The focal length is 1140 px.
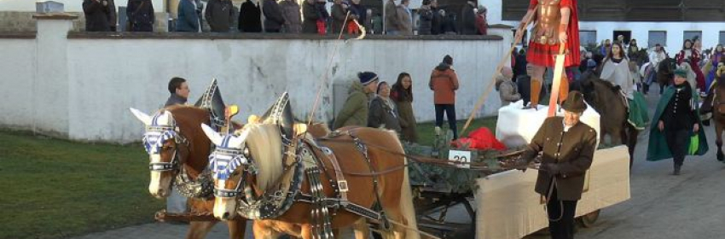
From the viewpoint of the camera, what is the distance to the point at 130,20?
60.4 ft

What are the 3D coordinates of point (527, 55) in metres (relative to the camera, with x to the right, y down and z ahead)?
(1.90, -0.73, 13.13)

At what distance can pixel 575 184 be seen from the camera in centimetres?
952

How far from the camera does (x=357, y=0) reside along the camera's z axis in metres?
21.8

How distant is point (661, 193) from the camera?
49.8 feet

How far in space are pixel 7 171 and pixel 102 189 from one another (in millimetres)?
1559

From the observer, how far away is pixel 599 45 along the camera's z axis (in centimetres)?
4169

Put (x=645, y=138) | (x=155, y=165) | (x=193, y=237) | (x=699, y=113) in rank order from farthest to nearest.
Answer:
1. (x=645, y=138)
2. (x=699, y=113)
3. (x=193, y=237)
4. (x=155, y=165)

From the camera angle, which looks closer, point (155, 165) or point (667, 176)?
point (155, 165)

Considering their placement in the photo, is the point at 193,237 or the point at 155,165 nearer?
the point at 155,165

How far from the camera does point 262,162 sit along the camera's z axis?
7211mm

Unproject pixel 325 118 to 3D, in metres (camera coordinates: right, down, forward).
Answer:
(-0.67, -0.02, 20.47)

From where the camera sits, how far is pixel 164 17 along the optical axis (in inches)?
883

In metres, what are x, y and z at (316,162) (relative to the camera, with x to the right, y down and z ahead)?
(-0.32, 0.30, 7.90)

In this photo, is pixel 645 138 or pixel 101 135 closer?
pixel 101 135

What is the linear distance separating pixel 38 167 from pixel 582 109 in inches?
308

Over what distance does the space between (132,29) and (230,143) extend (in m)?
11.8

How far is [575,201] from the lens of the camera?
31.6 ft

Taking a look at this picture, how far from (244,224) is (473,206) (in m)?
2.63

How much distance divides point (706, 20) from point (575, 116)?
38.7 meters

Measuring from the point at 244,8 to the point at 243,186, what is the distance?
43.4 ft

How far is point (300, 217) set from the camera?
7797mm

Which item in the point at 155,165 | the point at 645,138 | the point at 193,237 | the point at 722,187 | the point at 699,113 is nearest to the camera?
the point at 155,165
